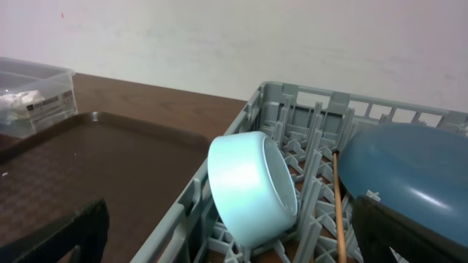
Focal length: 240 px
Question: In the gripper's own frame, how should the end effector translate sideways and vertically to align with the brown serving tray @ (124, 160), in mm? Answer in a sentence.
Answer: The sideways and vertical offset from the gripper's axis to the brown serving tray @ (124, 160) is 175 millimetres left and 132 millimetres down.

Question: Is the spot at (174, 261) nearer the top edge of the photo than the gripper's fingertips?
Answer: No.

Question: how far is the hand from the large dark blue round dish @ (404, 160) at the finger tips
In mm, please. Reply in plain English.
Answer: Straight-line range from the fingertips to the large dark blue round dish: 246 millimetres.

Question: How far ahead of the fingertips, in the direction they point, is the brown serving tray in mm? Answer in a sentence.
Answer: Along where the gripper points, the separation between its tips and the brown serving tray is 254 millimetres.

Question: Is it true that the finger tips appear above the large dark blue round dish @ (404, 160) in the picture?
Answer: No.

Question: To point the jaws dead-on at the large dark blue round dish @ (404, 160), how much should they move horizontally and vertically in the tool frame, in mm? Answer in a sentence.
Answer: To line the gripper up with the large dark blue round dish @ (404, 160) in its own frame, it should move 186 millimetres right and 64 millimetres down.

